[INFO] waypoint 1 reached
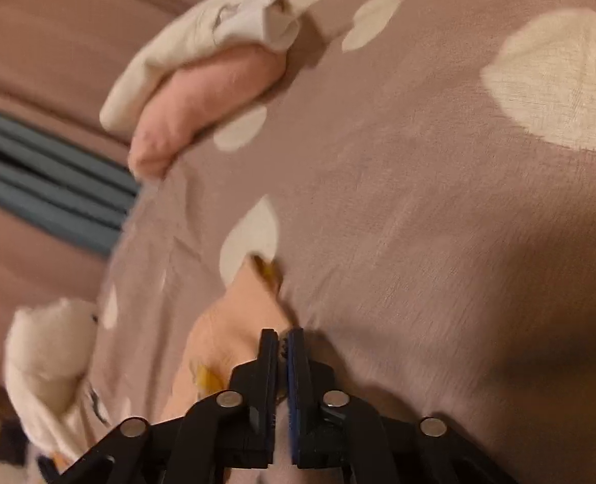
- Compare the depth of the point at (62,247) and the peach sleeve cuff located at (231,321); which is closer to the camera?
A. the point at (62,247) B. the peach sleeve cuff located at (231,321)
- B
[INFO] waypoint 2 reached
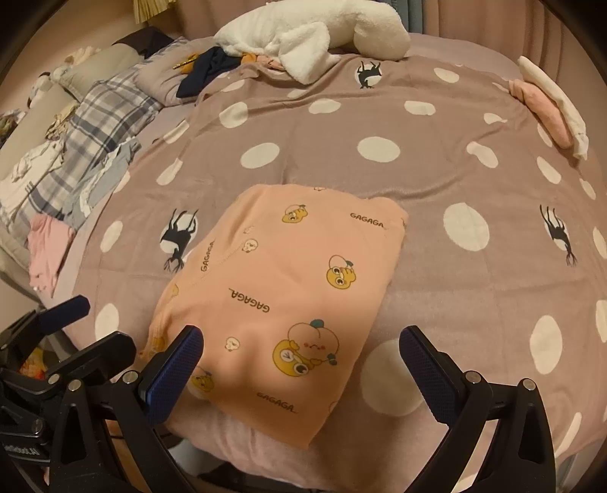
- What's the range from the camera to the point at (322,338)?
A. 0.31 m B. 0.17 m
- B
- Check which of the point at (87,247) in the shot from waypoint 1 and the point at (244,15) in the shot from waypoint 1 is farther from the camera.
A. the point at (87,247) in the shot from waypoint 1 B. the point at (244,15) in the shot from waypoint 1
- A
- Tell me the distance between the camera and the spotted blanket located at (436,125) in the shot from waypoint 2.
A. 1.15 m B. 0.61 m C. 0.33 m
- C
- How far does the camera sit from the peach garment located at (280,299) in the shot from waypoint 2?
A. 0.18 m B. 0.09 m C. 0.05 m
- A
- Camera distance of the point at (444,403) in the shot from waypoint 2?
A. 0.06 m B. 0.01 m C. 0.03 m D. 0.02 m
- A
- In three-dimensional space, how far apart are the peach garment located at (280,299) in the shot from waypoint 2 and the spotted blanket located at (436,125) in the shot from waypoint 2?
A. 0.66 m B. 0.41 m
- B
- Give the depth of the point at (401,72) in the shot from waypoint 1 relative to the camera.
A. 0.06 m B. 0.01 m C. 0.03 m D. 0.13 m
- D
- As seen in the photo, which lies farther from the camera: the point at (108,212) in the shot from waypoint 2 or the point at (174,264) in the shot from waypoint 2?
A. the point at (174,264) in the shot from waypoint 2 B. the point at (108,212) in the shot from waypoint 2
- B
